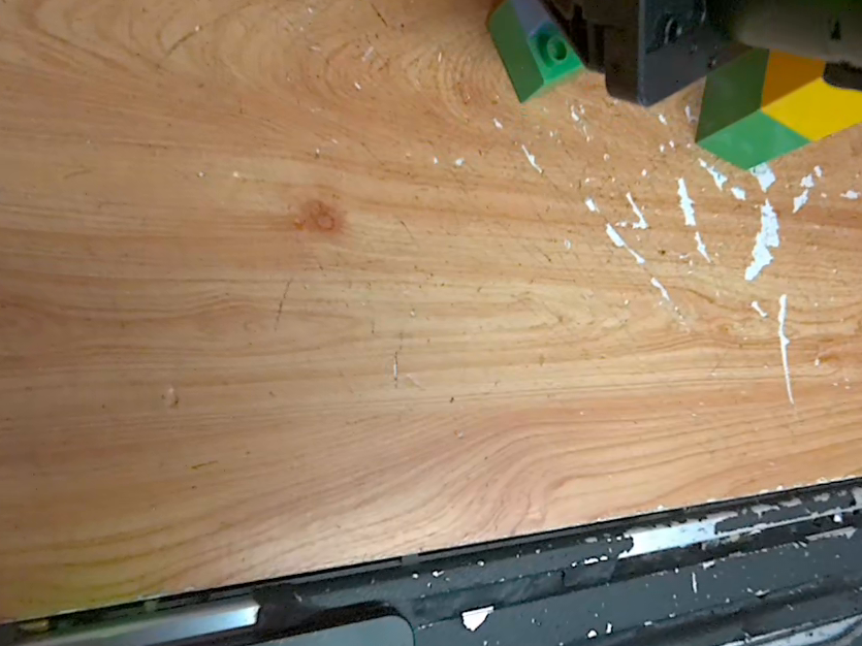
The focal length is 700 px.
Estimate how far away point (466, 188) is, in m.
0.26
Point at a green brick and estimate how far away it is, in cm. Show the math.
Position in the image: (540, 60)
Edge pixels: (504, 0), (553, 86)
Size in pixels = sqrt((553 - 504)**2 + (86 - 0)**2) = 99 px
True size ~ 3.6 cm
Depth = focal length * true size / size in pixels = 700 * 3.6 / 99 = 25.5 cm
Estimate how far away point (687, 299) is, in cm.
30.8
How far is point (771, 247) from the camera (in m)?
0.33
